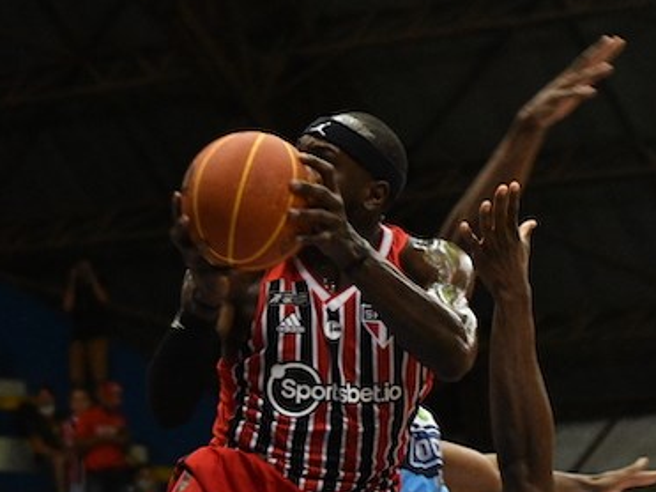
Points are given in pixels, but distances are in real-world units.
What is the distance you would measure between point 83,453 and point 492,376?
47.2 ft

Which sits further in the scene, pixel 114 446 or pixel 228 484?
pixel 114 446

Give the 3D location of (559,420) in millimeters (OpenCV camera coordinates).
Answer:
(2244, 1687, 22800)

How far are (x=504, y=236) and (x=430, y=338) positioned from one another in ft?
1.10

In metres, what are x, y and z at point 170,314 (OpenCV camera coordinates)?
(-1.57, 0.68, 23.47)

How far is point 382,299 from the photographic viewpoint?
4.90m

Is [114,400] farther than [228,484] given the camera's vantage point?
Yes

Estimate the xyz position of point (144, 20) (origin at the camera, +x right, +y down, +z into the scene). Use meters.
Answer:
(-1.64, -2.01, 20.95)

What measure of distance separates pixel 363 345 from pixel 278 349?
0.19 m

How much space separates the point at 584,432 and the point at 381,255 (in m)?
17.8

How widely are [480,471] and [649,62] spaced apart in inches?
498

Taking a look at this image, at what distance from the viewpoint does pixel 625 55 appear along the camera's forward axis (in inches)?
763

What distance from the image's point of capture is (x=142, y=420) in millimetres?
21957

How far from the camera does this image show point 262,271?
5.23m

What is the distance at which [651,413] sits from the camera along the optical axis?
22.4 metres

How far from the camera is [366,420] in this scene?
531cm

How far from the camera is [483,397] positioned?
22239 millimetres

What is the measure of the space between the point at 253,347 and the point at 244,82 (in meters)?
14.4

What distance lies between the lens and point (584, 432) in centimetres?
2266

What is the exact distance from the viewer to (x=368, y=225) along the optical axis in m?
5.30

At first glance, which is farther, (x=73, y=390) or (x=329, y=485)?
(x=73, y=390)
